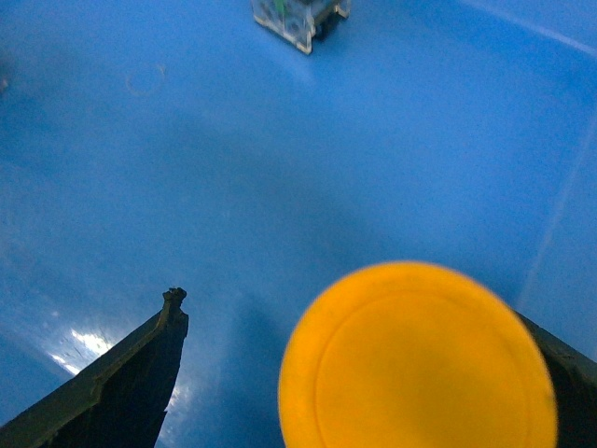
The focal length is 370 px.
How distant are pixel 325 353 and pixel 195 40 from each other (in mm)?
152

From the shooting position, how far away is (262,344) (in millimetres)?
122

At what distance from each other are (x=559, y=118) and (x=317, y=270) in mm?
112

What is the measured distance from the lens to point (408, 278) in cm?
6.5

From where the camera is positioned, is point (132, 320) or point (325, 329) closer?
point (325, 329)

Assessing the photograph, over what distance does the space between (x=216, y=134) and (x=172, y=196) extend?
0.030 meters

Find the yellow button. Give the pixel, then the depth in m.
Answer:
(416, 357), 0.064 m

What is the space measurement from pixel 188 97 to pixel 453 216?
0.374 ft

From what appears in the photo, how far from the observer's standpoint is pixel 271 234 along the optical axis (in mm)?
134

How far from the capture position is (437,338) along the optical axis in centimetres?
6.5

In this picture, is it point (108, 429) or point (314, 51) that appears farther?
point (314, 51)

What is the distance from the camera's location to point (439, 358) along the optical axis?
0.064 m

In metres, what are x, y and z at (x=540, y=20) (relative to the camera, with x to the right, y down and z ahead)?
(0.099, -0.089, 0.155)

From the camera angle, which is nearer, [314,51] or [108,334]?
[108,334]

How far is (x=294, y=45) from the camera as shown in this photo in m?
0.157

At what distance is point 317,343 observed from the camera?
6.5cm

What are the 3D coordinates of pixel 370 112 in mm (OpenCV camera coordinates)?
(27, -48, 148)

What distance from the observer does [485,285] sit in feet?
0.408
